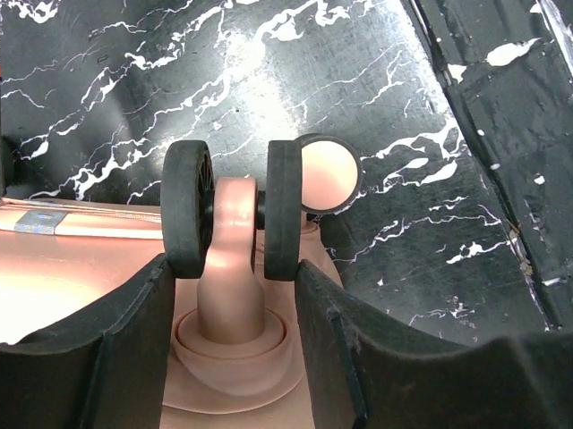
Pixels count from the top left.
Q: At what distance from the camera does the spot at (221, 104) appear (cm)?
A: I'd estimate 31.7 centimeters.
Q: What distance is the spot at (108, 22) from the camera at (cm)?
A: Close to 31.9 centimeters.
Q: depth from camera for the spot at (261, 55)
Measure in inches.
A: About 11.9 inches.
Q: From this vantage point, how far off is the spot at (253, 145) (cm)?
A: I'd say 32.0 centimeters.
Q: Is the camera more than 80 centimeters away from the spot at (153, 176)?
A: no
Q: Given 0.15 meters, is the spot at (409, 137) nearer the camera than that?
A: no
